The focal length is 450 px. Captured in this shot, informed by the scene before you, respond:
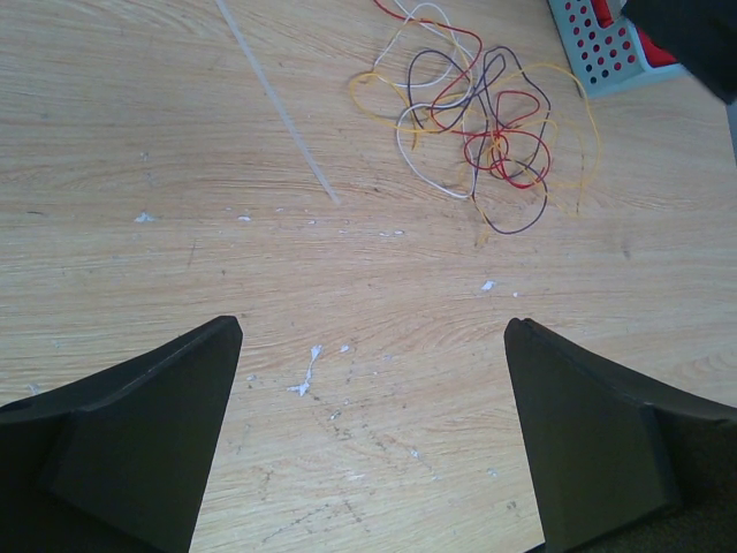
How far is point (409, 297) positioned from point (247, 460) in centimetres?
17.9

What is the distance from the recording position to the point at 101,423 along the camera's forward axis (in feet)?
0.247

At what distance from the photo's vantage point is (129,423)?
3.28 inches

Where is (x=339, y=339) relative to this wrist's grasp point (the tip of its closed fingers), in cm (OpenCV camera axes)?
(-1.7, 3.0, 20.4)

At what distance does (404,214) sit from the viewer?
397 millimetres

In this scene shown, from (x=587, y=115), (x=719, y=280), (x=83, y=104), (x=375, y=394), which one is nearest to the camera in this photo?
(x=83, y=104)

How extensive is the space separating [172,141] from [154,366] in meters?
0.262

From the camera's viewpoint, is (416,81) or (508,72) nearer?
(416,81)

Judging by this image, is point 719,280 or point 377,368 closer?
point 377,368

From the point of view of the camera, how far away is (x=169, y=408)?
9.9 cm

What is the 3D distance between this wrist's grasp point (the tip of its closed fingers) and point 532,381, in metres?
0.059

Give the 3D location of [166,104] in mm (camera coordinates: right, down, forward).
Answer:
(-143, -122, 315)

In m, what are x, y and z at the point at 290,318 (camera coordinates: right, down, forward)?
(-0.059, 0.031, 0.338)

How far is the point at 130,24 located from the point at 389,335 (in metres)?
0.297

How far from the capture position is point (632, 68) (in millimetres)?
468

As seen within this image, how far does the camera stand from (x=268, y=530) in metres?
0.313

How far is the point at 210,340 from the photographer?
0.123 m

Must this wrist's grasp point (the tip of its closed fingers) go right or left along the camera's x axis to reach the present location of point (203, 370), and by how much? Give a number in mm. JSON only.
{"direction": "left", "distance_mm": 37}

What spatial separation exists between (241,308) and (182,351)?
0.721 feet

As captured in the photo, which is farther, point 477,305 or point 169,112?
point 477,305

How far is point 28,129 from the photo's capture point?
276 millimetres

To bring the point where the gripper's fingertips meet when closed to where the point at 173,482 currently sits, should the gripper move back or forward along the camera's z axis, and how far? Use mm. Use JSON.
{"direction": "back", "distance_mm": 48}

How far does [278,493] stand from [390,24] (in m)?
0.408

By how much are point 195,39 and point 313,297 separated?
0.211 meters

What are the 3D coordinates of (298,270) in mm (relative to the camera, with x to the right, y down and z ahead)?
(-54, -6, 346)

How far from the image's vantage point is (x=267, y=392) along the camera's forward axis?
0.324 m

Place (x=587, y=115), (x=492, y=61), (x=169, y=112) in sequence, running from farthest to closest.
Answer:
1. (x=587, y=115)
2. (x=492, y=61)
3. (x=169, y=112)
